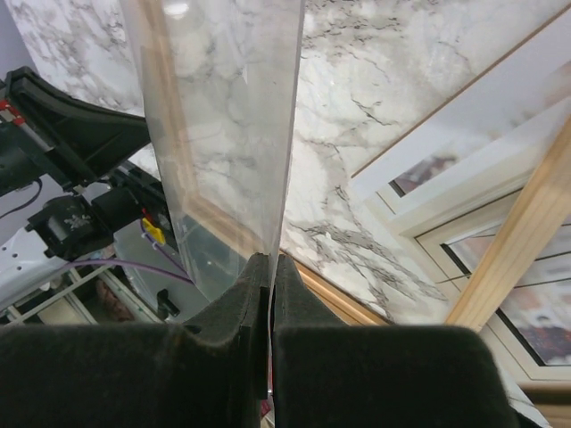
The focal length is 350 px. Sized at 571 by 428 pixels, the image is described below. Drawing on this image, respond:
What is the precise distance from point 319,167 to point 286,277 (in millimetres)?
166

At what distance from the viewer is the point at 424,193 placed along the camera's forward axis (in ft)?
0.692

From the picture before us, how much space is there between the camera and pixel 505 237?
7.27 inches

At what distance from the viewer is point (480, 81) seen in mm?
161

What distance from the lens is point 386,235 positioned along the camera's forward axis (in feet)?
0.842

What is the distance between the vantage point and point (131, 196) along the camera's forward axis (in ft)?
1.827

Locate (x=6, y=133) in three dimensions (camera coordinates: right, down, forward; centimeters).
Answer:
(-22.8, -6.7, 28.0)

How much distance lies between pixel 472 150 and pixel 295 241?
0.193 metres

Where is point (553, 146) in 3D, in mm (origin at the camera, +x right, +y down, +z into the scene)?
(119, -31, 154)

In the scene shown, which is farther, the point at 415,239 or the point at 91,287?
the point at 91,287

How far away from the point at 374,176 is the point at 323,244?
10.4 cm

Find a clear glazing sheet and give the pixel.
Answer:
(223,125)

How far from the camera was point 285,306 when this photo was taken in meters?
0.088

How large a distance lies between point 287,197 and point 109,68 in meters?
0.284

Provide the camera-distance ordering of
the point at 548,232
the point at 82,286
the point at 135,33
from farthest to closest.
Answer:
the point at 82,286, the point at 135,33, the point at 548,232

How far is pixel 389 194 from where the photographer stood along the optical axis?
0.747 feet

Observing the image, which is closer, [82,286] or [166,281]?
[166,281]

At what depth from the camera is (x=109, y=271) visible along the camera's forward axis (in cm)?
272.4
